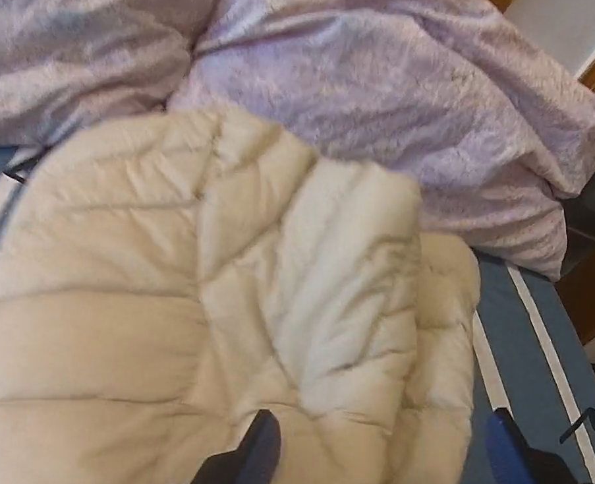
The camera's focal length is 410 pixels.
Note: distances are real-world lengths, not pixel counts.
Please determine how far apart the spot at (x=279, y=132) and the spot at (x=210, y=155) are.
0.045 m.
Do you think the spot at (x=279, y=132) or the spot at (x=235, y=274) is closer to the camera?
The spot at (x=235, y=274).
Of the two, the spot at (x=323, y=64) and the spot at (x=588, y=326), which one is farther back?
The spot at (x=588, y=326).
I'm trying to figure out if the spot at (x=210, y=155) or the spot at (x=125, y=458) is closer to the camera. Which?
The spot at (x=125, y=458).
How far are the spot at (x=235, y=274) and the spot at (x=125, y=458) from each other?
0.095 m.
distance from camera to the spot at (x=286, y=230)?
0.195 m.
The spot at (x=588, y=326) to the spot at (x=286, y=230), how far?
1.660 m.
